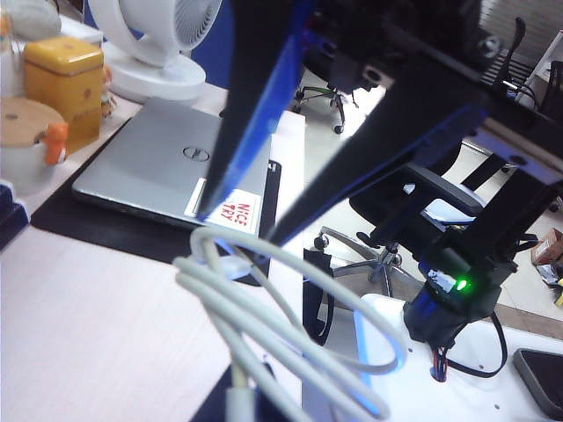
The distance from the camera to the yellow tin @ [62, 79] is 48.6 centimeters.
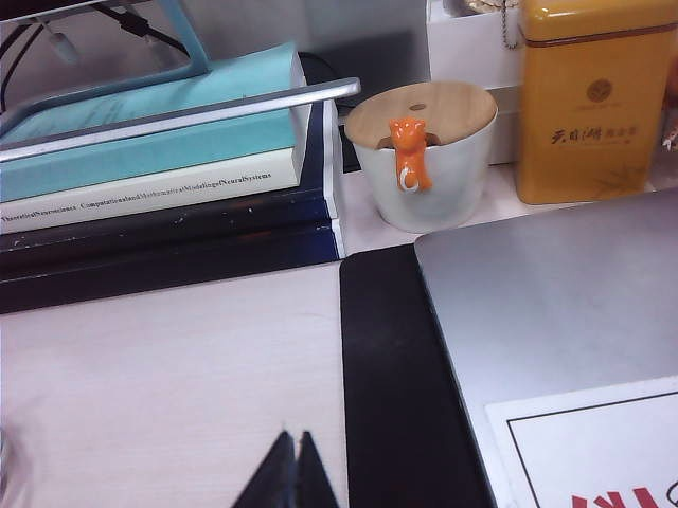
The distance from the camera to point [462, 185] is 33.0 centimeters.
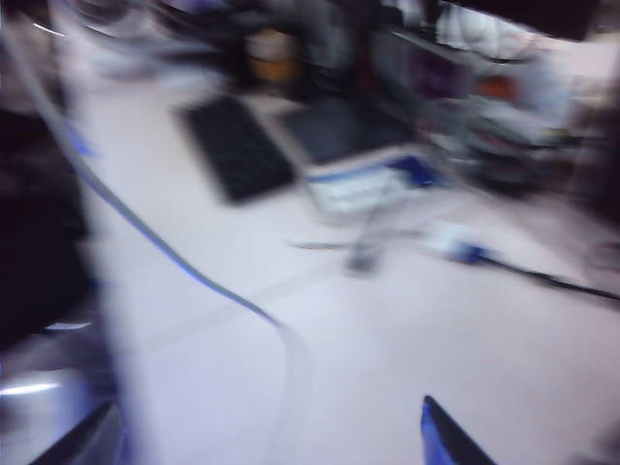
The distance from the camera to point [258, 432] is 43.7 centimeters.
